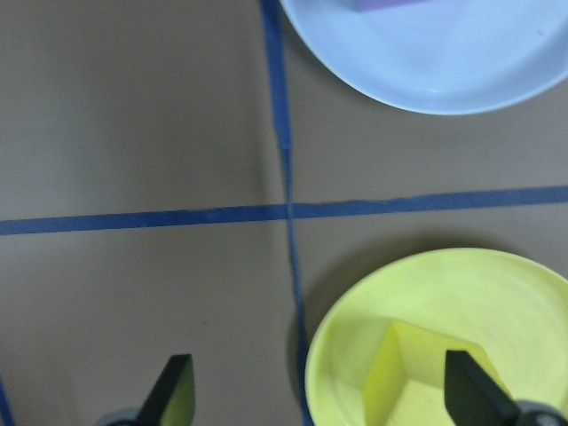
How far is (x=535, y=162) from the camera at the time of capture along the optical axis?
24.8 cm

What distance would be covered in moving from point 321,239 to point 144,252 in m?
0.123

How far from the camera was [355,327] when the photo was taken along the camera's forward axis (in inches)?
11.04

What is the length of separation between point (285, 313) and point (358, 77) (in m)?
0.162

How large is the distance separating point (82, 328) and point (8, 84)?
0.175m

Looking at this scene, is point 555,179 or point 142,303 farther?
point 142,303

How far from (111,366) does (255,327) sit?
0.117m

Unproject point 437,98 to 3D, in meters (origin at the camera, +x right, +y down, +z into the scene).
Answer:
(0.087, -0.067, 0.240)

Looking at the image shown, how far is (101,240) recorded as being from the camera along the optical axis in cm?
28.5

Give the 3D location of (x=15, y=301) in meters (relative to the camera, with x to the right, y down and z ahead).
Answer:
(-0.201, 0.066, 0.303)

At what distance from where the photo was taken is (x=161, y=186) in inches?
10.69

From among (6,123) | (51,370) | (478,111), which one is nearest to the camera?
(478,111)

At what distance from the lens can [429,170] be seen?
10.03 inches

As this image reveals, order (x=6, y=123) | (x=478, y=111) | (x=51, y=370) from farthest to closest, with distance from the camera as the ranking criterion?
(x=51, y=370)
(x=6, y=123)
(x=478, y=111)

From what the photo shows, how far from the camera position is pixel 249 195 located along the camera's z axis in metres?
0.268

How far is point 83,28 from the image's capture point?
0.250 m

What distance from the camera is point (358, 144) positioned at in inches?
9.99

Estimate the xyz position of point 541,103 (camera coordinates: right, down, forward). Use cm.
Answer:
(14.9, -6.4, 24.0)

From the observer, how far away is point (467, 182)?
254mm

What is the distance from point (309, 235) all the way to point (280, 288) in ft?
0.143

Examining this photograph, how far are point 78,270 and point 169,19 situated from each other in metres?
0.180

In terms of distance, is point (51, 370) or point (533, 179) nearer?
point (533, 179)
